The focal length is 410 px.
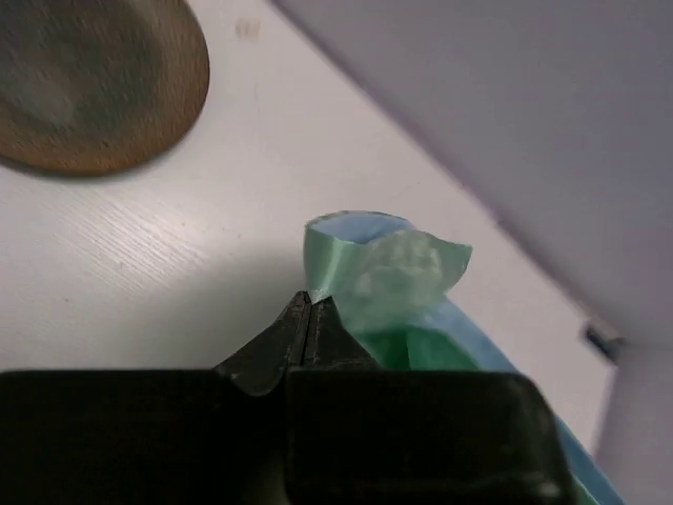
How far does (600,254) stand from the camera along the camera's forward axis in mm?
597

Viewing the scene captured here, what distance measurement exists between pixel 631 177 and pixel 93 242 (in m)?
0.580

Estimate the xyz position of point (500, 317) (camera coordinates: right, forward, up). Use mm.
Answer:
(272, 652, -96)

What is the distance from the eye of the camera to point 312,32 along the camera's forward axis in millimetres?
506

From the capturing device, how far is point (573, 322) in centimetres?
75.1

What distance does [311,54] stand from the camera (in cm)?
53.4

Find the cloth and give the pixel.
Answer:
(383,279)

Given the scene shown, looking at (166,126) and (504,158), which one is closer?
(166,126)

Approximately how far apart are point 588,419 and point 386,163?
1.950 feet

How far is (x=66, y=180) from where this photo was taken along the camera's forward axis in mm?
382

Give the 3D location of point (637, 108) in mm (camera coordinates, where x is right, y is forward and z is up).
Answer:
(303, 400, 145)

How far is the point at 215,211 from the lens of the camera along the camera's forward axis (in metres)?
0.447

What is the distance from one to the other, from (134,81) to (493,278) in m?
0.562

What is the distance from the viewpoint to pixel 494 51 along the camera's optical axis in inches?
16.51

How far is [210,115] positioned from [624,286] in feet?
2.127

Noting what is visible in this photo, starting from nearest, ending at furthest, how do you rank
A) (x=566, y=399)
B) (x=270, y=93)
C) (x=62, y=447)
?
1. (x=62, y=447)
2. (x=270, y=93)
3. (x=566, y=399)

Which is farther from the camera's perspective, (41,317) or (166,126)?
(166,126)

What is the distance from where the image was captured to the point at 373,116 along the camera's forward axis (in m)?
0.570

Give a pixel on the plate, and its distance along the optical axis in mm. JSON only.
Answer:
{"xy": [85, 84], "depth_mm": 394}
